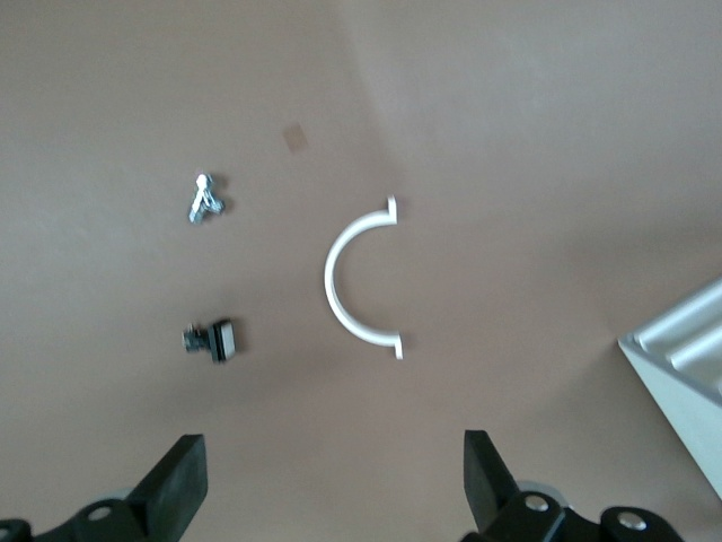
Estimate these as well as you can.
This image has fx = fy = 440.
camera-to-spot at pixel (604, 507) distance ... 62 cm
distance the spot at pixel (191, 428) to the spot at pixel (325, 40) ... 53 cm
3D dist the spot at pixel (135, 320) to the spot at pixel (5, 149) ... 26 cm
